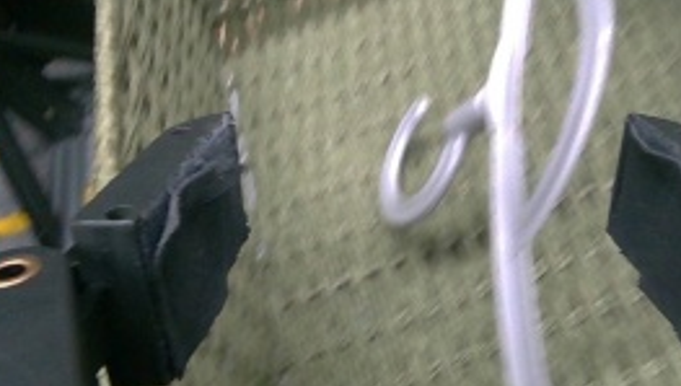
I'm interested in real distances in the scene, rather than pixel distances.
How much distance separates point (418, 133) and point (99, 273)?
21.6 cm

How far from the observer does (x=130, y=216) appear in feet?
0.25

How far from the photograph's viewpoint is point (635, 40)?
26.9cm

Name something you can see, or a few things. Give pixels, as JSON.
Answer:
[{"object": "blurred hanger", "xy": [516, 185]}]

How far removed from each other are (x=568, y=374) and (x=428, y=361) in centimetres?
5.5

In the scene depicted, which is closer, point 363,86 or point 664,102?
point 664,102

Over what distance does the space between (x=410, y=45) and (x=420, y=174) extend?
0.265 ft

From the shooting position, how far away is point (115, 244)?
77mm

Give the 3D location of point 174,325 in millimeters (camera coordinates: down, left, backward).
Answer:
(19, 23, -83)

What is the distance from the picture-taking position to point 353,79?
0.996 ft

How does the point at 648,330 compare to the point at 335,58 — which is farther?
the point at 335,58

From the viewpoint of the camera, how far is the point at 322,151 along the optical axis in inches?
11.31

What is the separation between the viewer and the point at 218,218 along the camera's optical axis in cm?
9.9

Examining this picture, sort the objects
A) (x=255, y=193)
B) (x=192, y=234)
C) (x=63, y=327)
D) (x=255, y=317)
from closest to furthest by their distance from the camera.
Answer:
(x=63, y=327) → (x=192, y=234) → (x=255, y=317) → (x=255, y=193)

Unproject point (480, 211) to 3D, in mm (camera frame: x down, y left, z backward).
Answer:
(8, -64, -251)

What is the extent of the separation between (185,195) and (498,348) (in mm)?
173

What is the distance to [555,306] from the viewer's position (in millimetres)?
223

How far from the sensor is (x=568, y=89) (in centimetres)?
26.6
